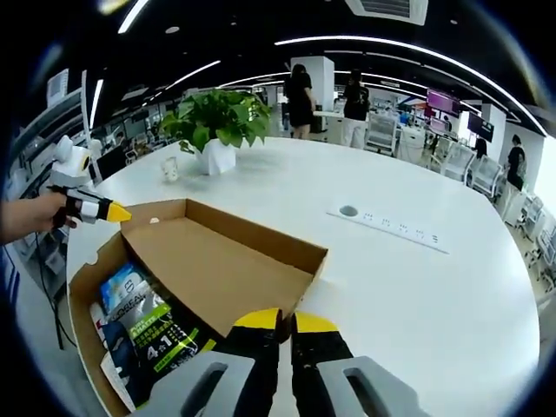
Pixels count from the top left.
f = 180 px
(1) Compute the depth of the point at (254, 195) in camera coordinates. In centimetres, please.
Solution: 45.0 centimetres
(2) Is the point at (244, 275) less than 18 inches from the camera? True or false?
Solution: true
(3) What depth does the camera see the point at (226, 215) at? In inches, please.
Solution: 11.5 inches
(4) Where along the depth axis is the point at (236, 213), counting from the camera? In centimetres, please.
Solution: 39.4 centimetres
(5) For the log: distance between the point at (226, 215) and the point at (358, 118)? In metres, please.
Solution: 2.629 metres
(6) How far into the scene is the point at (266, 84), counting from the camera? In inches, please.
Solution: 190.9 inches
